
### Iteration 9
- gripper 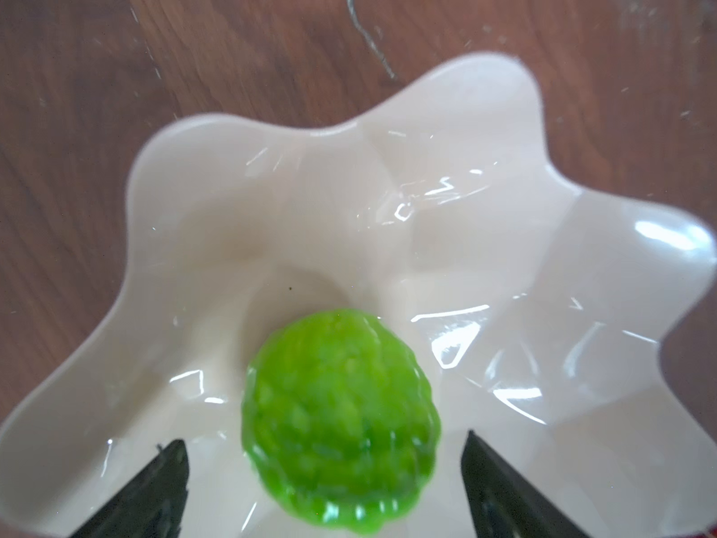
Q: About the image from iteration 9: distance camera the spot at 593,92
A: 7.7 inches.

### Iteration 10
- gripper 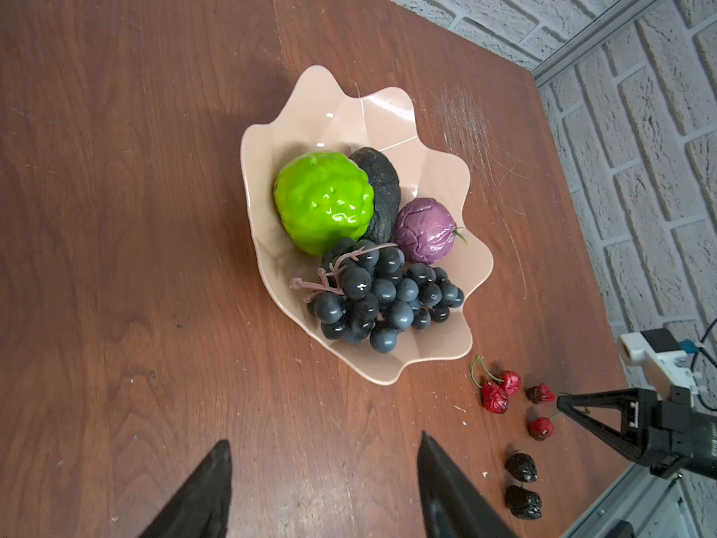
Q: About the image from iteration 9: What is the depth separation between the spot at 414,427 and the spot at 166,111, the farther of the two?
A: 1.5 inches.
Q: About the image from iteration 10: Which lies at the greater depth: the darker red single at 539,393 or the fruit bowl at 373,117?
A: The darker red single.
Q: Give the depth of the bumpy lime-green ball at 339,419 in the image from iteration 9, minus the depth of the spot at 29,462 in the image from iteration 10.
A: -2.2 inches.
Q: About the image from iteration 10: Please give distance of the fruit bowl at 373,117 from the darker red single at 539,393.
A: 15.2 inches.
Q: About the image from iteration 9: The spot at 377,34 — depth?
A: 6.3 inches.
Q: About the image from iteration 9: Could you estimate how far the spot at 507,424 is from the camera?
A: 6.9 inches.
